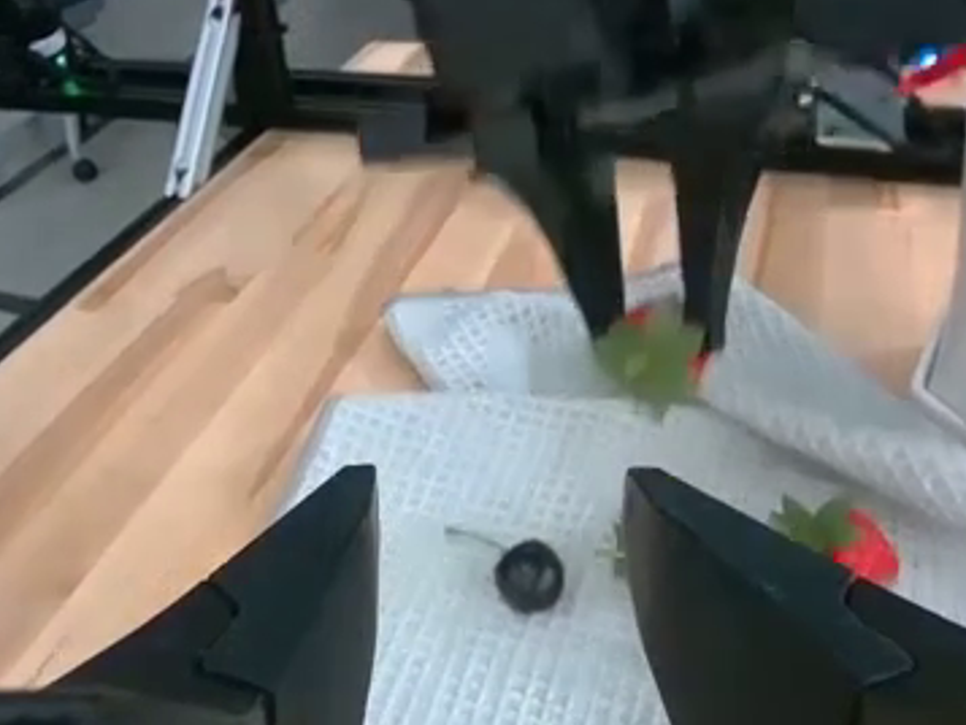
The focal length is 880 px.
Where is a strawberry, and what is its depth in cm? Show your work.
Position in the image: (832, 528)
Opposite edges: (783, 498), (896, 563)
Apparent span = sqrt((896 - 783)**2 + (563 - 498)**2) = 130 px
Actual span ~ 4.5 cm
Depth = focal length * actual span / apparent span = 880 * 4.5 / 130 = 30.5 cm
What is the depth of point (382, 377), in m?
0.433
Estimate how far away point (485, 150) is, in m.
0.284
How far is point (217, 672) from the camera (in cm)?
6.1
